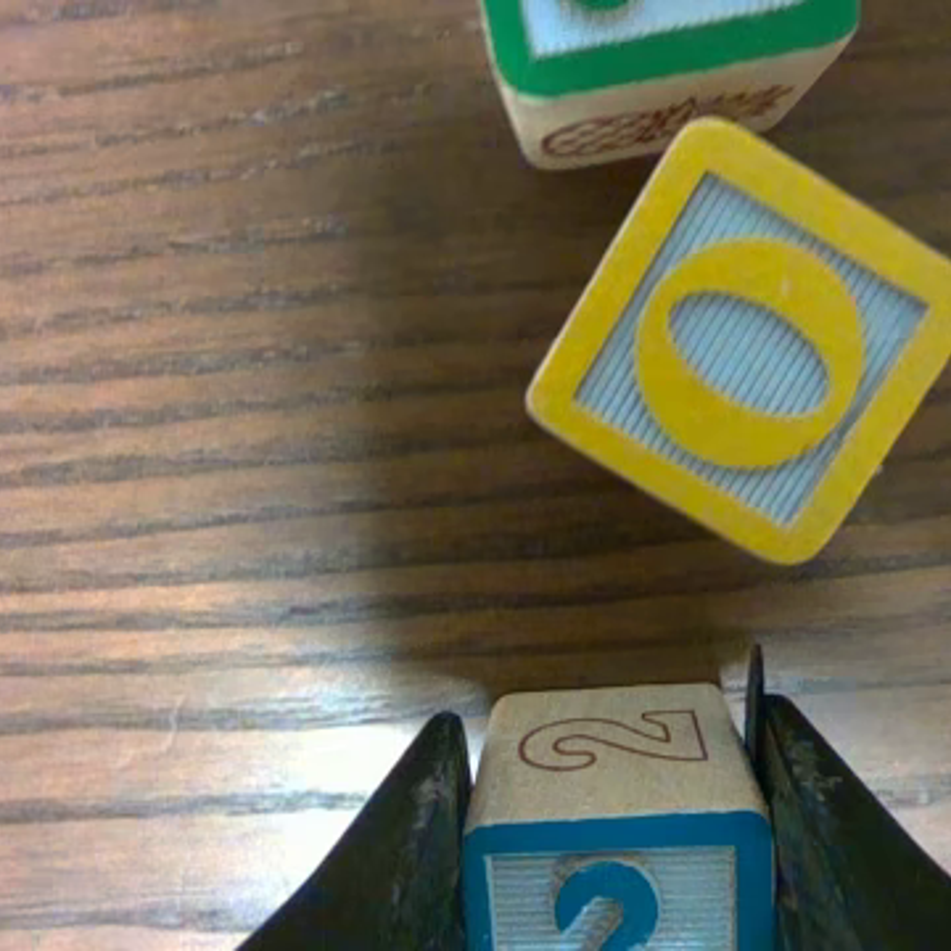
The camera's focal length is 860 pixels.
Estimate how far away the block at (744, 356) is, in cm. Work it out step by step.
Real size ≈ 2.9 cm
Opposite edges: (658, 496), (844, 195)
Apparent size = sqrt((844 - 658)^2 + (496 - 195)^2) = 354 px
Distance = focal length * real size / apparent size = 860 * 2.9 / 354 = 7.0 cm
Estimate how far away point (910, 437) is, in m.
0.104
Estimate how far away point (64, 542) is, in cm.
10.6
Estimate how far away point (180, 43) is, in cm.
9.8
